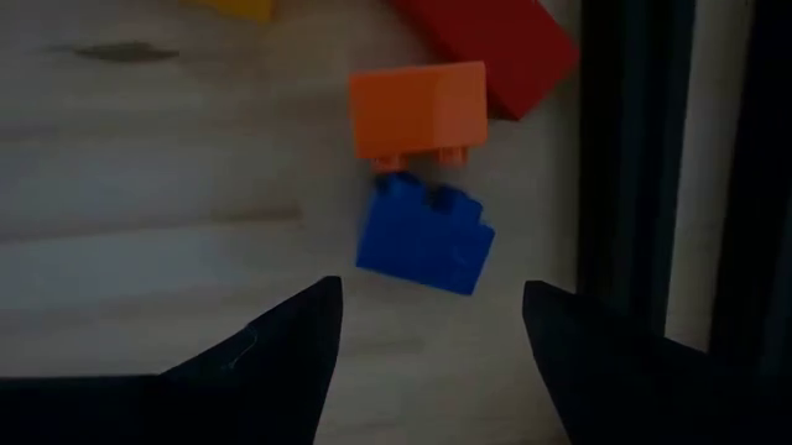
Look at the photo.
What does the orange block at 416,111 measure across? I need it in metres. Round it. 0.02 m
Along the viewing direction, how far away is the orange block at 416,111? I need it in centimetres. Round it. 9 cm
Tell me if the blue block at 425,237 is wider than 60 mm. no
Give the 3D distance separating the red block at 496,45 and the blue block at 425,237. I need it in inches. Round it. 2 in
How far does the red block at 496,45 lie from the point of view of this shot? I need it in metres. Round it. 0.11 m
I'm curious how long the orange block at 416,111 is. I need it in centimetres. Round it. 3 cm
